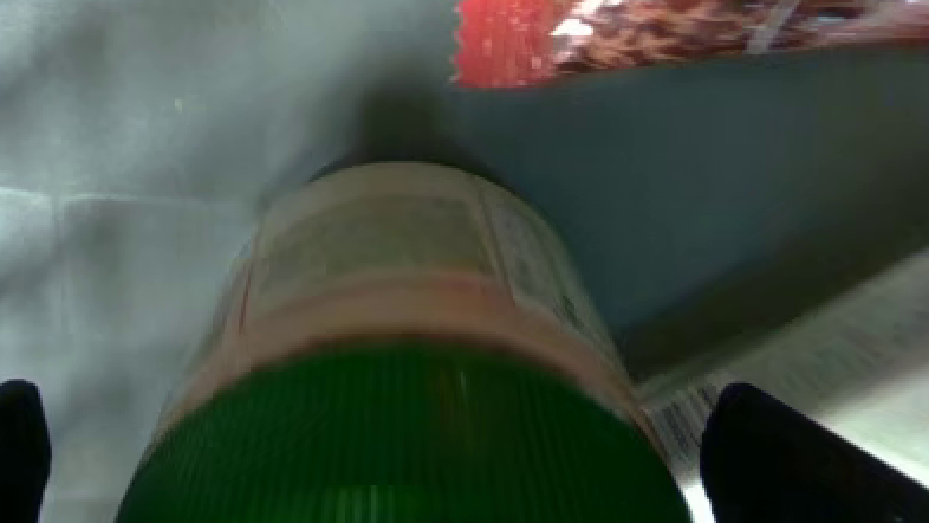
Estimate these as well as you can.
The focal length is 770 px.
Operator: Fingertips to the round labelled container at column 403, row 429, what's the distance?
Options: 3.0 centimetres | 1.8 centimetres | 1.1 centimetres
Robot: 3.0 centimetres
